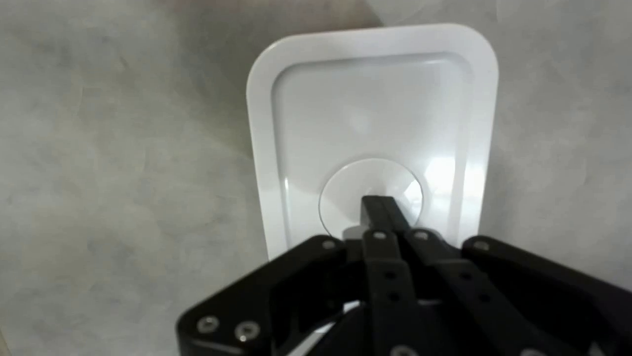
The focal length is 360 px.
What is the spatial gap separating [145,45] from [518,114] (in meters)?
0.321

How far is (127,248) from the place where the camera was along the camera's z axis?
37.6cm

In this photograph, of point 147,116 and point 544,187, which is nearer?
point 147,116

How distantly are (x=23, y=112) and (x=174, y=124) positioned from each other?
0.414 feet

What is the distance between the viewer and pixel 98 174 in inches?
13.31

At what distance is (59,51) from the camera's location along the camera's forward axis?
290 millimetres

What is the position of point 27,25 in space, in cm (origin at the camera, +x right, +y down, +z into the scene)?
(-22.5, -11.9, 28.1)

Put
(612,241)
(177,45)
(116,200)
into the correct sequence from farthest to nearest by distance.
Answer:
(612,241)
(116,200)
(177,45)

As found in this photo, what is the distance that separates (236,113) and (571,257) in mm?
382

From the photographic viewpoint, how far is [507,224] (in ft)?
1.221

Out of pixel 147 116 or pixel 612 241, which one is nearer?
pixel 147 116

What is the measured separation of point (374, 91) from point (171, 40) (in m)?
0.202

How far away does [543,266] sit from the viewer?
10.9 cm

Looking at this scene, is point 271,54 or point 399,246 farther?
point 271,54

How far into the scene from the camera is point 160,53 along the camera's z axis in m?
0.292

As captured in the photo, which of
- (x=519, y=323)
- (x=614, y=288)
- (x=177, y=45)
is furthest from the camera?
(x=177, y=45)

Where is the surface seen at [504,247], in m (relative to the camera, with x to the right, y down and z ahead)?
(0.061, 0.022, 0.119)

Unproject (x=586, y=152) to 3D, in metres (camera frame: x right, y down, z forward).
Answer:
(0.250, -0.026, 0.338)

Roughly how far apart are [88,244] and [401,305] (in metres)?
0.386

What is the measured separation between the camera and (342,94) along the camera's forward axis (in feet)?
0.534

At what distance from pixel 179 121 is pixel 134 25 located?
0.080m

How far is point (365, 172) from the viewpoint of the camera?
0.576 ft

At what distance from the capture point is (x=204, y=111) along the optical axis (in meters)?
0.314
